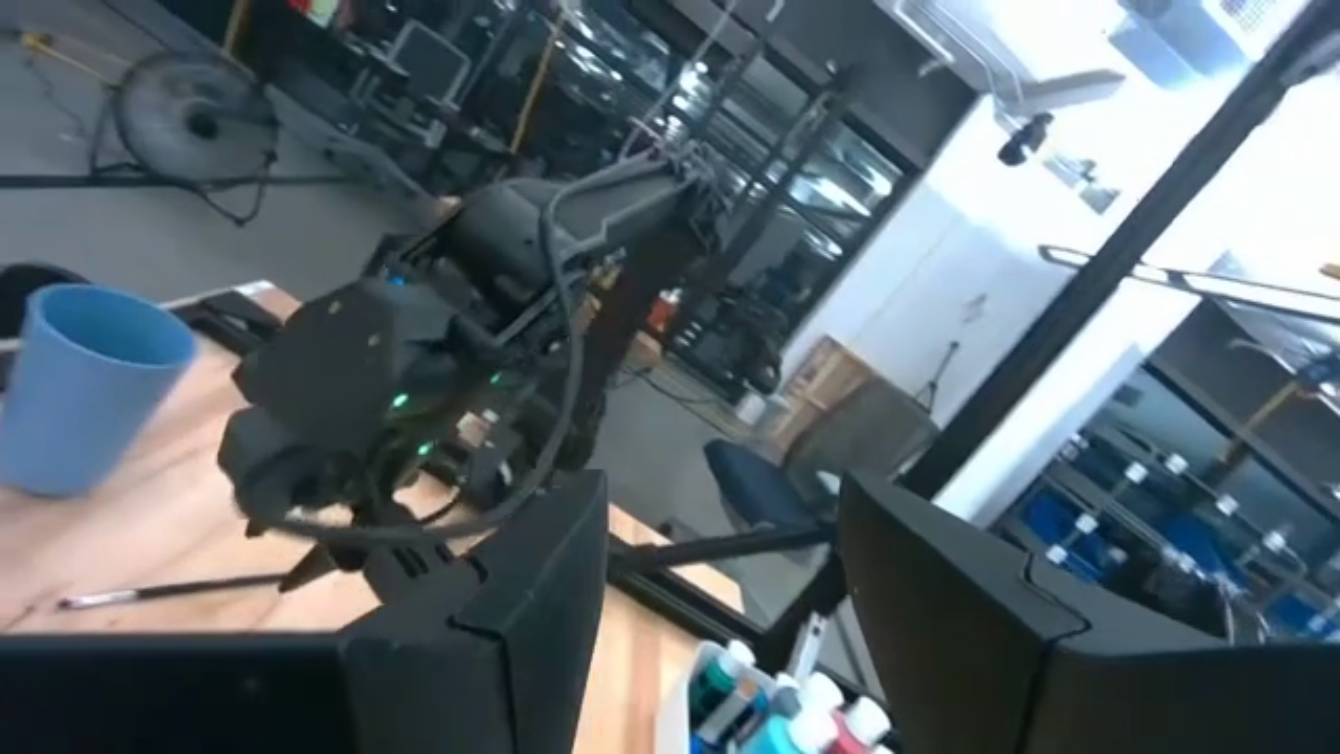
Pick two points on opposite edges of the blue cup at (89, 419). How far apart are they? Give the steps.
Actual size ≈ 13.8 cm
Edges: (71, 496), (120, 292)
Apparent size = sqrt((120 - 71)^2 + (496 - 292)^2) = 210 px
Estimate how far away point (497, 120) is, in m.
4.253
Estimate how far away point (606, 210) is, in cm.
41.0
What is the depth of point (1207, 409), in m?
4.428
